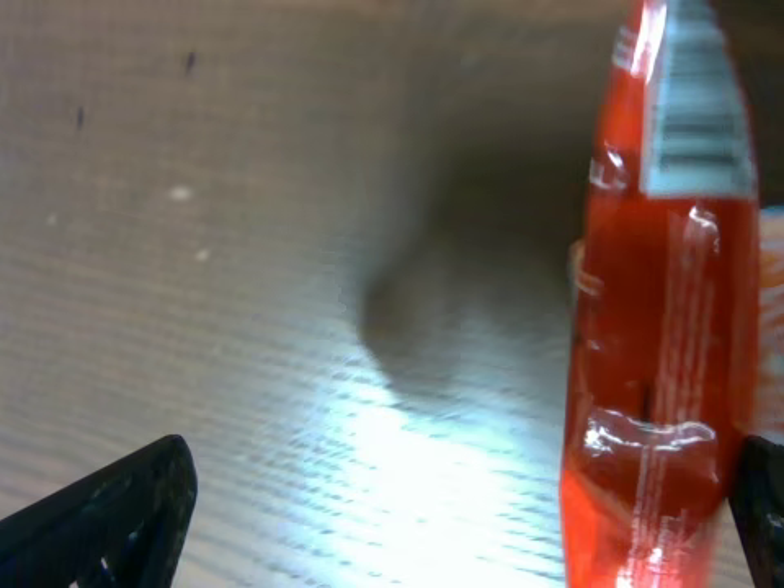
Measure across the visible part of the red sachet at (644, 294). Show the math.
Real span ≈ 2.7 cm
Opposite edges: (579, 289), (757, 303)
Apparent span = √((757 − 579)² + (303 − 289)²) = 179 px
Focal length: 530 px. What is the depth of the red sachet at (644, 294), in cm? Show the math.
Depth = focal length × real span / apparent span = 530 × 2.7 / 179 = 8.0 cm
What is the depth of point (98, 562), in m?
0.076
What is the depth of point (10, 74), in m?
0.152
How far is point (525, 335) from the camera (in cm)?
13.2
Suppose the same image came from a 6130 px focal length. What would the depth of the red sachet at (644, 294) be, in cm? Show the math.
Depth = focal length × real span / apparent span = 6130 × 2.7 / 179 = 92.5 cm
